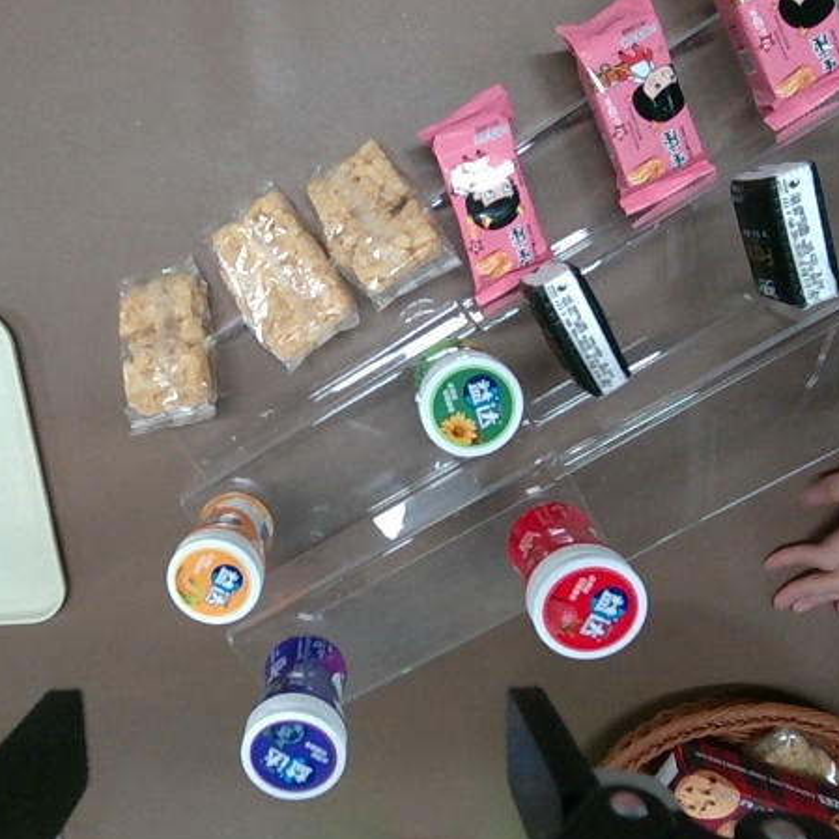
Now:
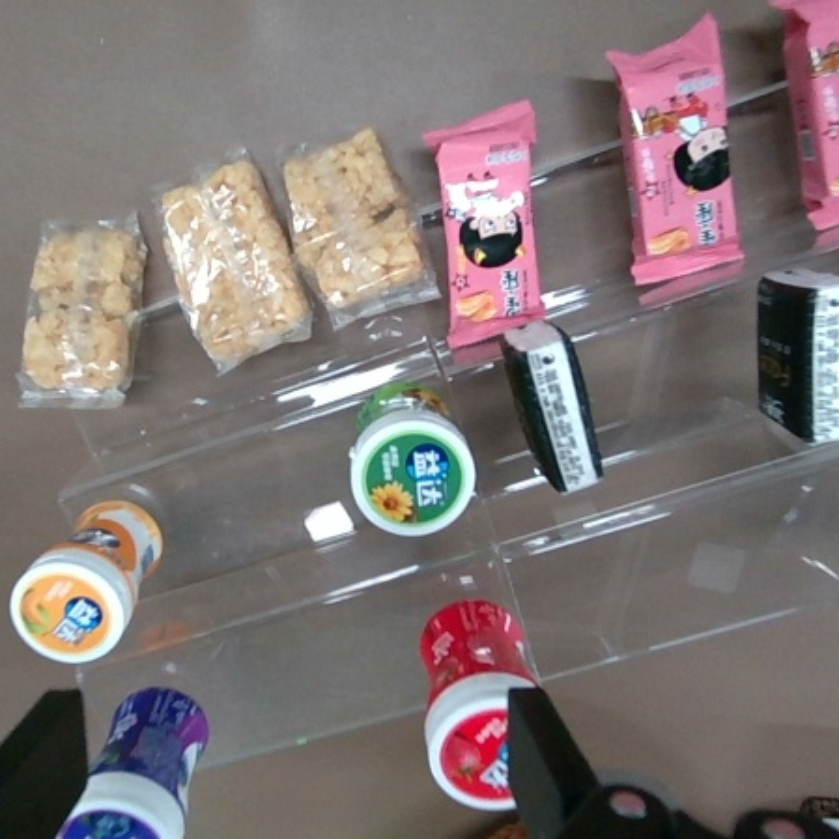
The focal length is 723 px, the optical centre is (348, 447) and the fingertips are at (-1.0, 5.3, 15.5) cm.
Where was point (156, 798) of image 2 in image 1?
[319, 707]
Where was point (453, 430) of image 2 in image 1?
[496, 360]
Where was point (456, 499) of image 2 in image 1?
[511, 417]
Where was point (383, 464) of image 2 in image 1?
[445, 399]
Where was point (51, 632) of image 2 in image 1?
[203, 600]
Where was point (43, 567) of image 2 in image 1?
[187, 546]
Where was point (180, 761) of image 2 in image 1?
[330, 684]
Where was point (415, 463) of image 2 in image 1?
[471, 393]
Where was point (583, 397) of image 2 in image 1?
[599, 312]
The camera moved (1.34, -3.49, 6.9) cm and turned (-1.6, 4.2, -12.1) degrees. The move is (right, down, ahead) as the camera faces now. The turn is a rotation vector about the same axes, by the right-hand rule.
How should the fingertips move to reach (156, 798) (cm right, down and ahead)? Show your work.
Match in image 1: (319, 707)
Lens distortion: small
Without the rotation = (319, 707) rotated by (1.6, -4.2, 12.1) degrees = (215, 669)
Shift in y = 669 - 798 = -129 px
Pixels from centre = 669 - 447 = 222 px
Depth = (focal length × move down - pixels from centre × move ahead) / shift = (723 × (-3.49) - 222 × 6.9) / (-129) = (-2523.27 - 1531.8) / (-129) = -4055.07 / (-129) = 31.4 cm
Right of the camera ≈ -8.4 cm
Down from the camera ≈ 15.4 cm
Offset = (right, down, depth) - fingertips = (-8.4, 15.4, 31.4) - (-1.0, 5.3, 15.5) = (-7.4, 10.1, 15.9) cm
Would closing now pinch that exact spot? no
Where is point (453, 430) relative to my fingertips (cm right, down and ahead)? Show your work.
Match in image 1: (496, 360)
Lens distortion: small
Without the rotation = (496, 360) rotated by (1.6, -4.2, 12.1) degrees = (459, 368)
Shift in y = 368 - 430 = -62 px
Pixels from centre = 368 - 447 = -79 px
Depth = (focal length × move down - pixels from centre × move ahead) / shift = (723 × (-3.49) - (-79) × 6.9) / (-62) = (-2523.27 - (-545.1)) / (-62) = -1978.17 / (-62) = 31.9 cm
Right of the camera = (x - centre x) × depth / focal length = (453 - 348) × 31.9 / 723 = 4.6 cm
Down from the camera = (y - centre y) × depth / focal length = (430 - 447) × 31.9 / 723 = -0.8 cm
Offset = (right, down, depth) - fingertips = (4.6, -0.8, 31.9) - (-1.0, 5.3, 15.5) = (5.6, -6.1, 16.4) cm
Would closing now pinch that exact spot? no
